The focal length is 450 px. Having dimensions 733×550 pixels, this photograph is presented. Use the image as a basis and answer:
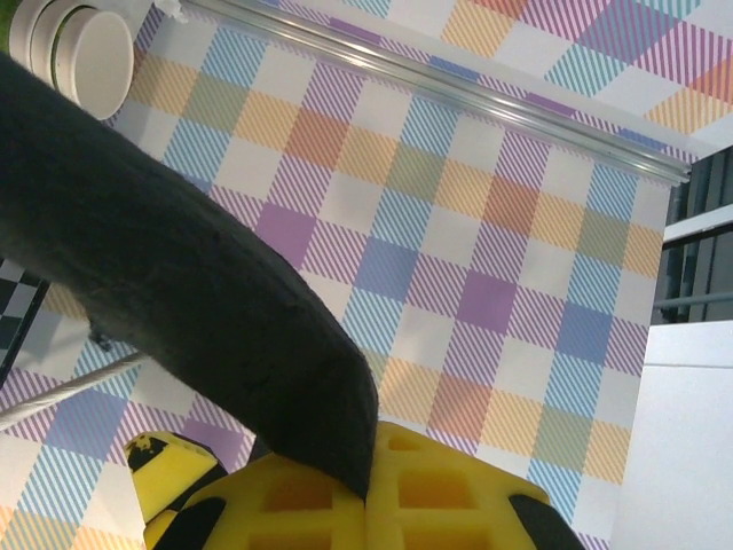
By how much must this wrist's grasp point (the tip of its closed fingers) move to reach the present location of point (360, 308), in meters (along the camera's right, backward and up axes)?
(-0.001, -0.628, -0.016)

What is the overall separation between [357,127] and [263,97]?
16.5 cm

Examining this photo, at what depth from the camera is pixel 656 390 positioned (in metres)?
2.09

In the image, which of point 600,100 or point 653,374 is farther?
point 653,374

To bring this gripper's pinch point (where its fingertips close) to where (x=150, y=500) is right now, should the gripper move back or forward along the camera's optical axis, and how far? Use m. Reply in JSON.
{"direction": "forward", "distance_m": 0.202}

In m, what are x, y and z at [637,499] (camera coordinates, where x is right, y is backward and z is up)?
(1.230, -1.974, -0.987)

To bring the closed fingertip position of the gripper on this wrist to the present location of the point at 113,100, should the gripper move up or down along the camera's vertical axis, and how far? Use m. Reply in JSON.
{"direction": "up", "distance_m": 0.195}

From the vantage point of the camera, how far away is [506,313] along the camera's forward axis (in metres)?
0.75

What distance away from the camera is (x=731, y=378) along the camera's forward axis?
1.76m

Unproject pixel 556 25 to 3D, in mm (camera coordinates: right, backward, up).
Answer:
(268, -608, 342)

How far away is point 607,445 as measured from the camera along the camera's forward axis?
0.73 metres

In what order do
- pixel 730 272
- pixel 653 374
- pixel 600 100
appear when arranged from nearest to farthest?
pixel 600 100, pixel 653 374, pixel 730 272

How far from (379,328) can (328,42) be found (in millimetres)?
483

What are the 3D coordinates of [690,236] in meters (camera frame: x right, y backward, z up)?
(1.651, -2.227, 0.200)

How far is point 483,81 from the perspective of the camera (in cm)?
76.0

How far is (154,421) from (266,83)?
1.857 ft

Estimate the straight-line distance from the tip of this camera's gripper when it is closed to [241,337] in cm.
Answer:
3.8

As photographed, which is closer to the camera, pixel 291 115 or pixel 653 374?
pixel 291 115

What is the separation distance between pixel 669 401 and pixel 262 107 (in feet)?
7.11

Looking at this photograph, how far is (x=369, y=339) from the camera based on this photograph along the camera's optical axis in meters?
0.71

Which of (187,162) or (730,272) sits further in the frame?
(730,272)

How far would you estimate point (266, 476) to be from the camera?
69mm

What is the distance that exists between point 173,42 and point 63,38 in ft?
1.54

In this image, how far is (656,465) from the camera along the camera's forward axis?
194.6 cm

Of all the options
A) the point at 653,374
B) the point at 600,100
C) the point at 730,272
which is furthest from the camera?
the point at 730,272

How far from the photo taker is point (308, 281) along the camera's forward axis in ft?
2.35

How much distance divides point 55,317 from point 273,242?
336 millimetres
